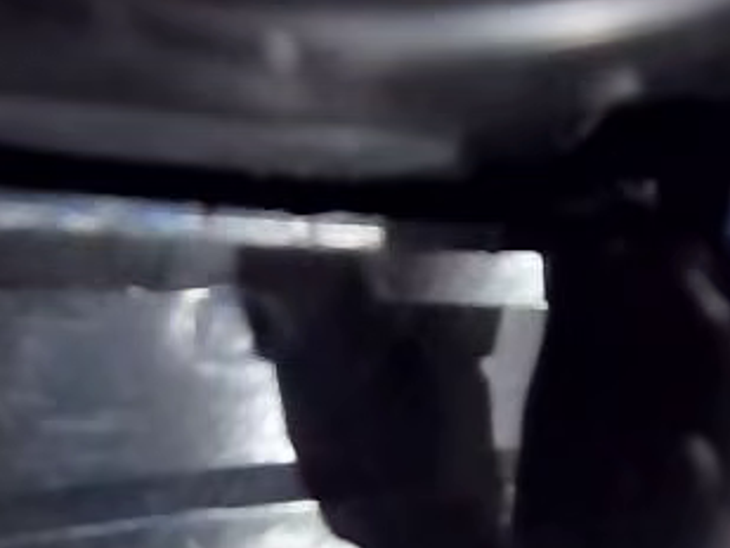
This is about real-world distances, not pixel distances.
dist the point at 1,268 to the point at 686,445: 6.5 centimeters
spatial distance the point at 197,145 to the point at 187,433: 3.8 centimeters
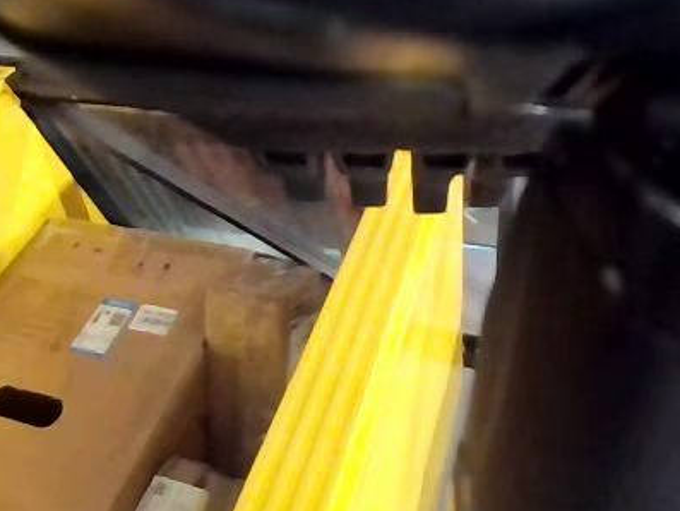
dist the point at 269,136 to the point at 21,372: 54.8 centimeters
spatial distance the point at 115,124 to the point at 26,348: 27.8 centimeters
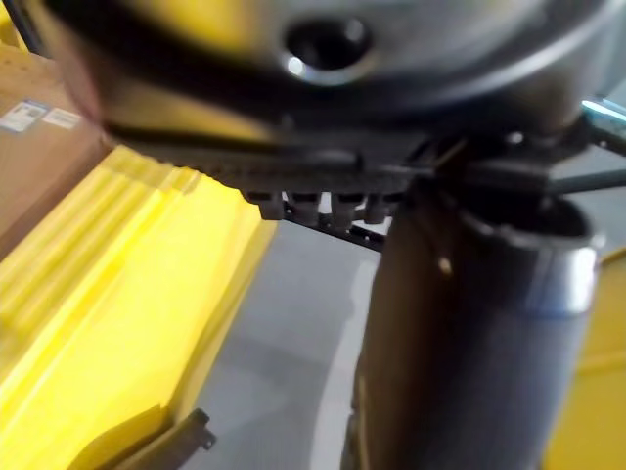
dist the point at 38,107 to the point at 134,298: 40.5 centimeters
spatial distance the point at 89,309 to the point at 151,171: 9.3 centimeters
